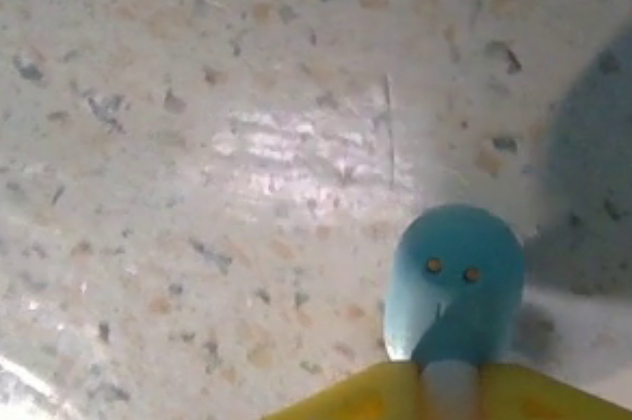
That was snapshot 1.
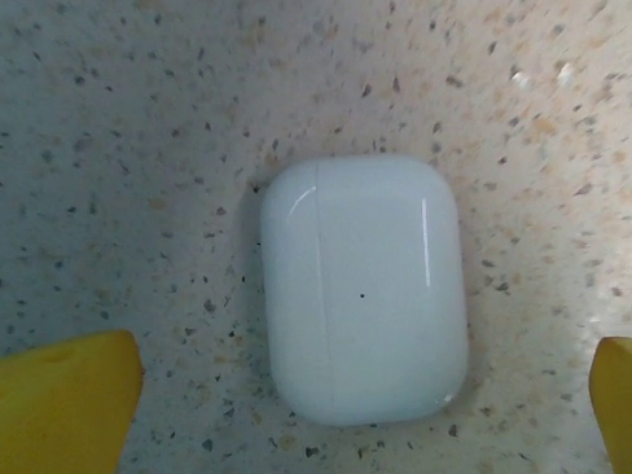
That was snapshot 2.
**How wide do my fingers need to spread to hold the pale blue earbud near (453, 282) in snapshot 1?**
1.5 centimetres

